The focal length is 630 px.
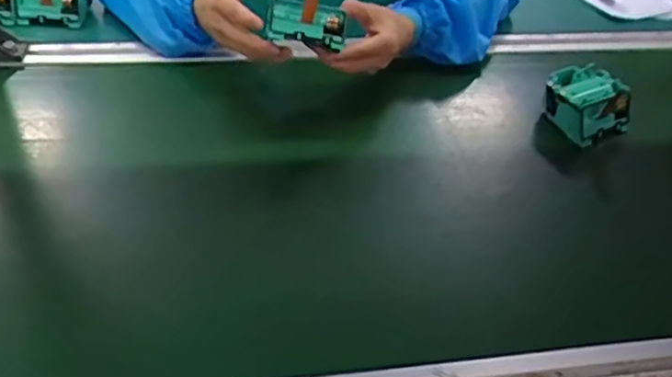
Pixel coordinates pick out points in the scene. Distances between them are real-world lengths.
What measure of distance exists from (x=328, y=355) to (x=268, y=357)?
63 mm

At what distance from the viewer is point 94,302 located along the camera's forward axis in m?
0.58

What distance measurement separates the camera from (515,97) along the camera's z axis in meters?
0.70

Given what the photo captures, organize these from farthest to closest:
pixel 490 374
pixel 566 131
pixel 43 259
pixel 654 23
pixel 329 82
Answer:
pixel 654 23, pixel 329 82, pixel 566 131, pixel 43 259, pixel 490 374

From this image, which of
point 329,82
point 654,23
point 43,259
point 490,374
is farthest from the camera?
point 654,23

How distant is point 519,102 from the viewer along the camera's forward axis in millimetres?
694

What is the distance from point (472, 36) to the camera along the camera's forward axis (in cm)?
70.4

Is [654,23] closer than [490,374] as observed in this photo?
No

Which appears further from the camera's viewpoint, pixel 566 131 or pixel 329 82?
pixel 329 82

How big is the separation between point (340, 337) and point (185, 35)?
366mm

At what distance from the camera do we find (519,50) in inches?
29.28

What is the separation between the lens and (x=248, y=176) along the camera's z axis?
58.4 centimetres

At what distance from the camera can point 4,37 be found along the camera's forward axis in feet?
2.25

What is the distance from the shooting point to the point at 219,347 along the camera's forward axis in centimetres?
60.6

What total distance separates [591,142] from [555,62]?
0.17m

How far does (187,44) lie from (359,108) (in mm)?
204

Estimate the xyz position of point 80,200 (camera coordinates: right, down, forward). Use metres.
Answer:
(-0.233, 0.011, 0.575)

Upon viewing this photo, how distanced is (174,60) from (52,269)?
26.3 cm

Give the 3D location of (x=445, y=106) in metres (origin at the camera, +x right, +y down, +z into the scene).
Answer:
(0.114, -0.086, 0.654)

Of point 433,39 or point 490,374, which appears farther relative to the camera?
point 433,39

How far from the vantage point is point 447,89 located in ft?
2.31

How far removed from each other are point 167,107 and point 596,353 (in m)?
0.47

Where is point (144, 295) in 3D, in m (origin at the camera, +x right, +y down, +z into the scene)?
(-0.179, 0.101, 0.590)
